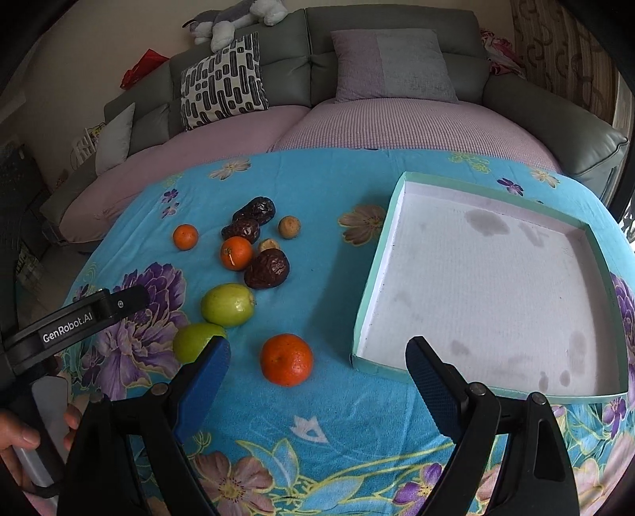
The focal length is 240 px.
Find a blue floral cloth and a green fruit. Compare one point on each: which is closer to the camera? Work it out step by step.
Blue floral cloth: at (347, 441), depth: about 13.6 cm
Green fruit: at (228, 305), depth: about 19.6 cm
Comparison: 13.6 < 19.6
Answer: blue floral cloth
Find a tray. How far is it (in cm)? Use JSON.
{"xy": [506, 283], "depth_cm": 18.3}
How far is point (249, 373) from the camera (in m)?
0.181
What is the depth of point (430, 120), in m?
0.442
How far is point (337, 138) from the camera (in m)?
0.461
